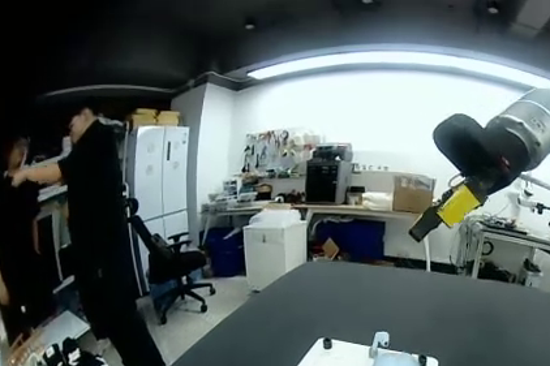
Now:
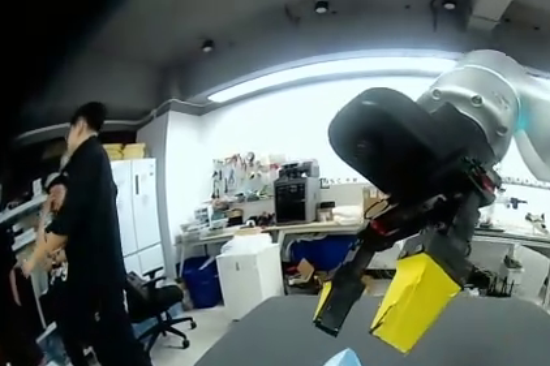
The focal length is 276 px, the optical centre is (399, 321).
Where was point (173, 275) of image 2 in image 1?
[197, 242]
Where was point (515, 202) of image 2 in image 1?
[540, 207]
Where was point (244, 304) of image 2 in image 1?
[266, 275]
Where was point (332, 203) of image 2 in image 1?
[363, 188]
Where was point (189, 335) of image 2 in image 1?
[208, 300]
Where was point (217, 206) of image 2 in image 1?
[246, 179]
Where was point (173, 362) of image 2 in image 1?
[188, 326]
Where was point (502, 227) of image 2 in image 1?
[525, 229]
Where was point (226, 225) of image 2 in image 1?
[254, 199]
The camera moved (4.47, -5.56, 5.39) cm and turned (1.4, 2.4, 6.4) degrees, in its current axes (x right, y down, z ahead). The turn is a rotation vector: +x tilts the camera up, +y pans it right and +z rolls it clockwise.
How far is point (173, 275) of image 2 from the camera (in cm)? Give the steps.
In image 1: (197, 242)
Lens distortion: too large to triangulate
Depth ≈ 253.3 cm
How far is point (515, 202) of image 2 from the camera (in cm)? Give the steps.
In image 1: (540, 207)
Lens distortion: too large to triangulate
Depth ≈ 227.2 cm
